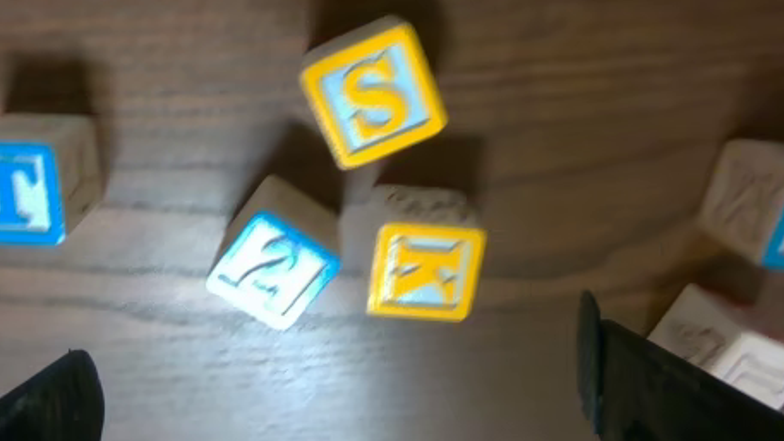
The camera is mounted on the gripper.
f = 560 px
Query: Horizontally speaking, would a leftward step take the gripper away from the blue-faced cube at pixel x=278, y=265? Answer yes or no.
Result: No.
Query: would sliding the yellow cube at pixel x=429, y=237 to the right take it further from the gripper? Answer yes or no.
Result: Yes.
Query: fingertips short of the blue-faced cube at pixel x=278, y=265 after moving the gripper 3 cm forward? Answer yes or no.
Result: Yes.
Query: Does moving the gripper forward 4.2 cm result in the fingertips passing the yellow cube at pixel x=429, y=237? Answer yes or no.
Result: No.
